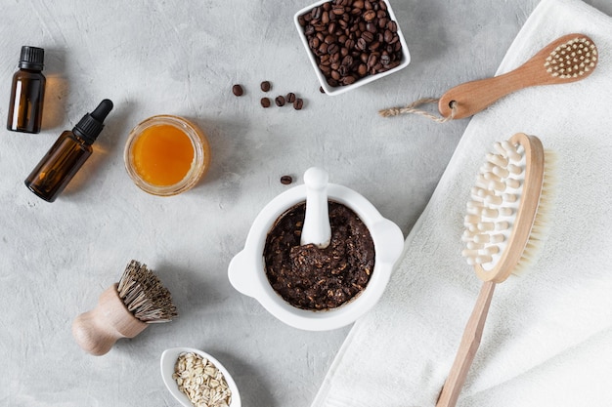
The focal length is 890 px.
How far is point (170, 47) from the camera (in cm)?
79.2
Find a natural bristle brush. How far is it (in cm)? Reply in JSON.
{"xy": [529, 74], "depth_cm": 75.6}
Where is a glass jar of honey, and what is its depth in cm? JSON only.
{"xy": [166, 155], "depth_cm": 76.8}
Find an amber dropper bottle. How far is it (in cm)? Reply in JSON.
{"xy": [67, 154], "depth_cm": 78.4}
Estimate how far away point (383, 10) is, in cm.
74.7
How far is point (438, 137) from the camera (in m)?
0.79
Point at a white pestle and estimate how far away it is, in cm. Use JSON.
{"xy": [316, 209], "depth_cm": 68.8}
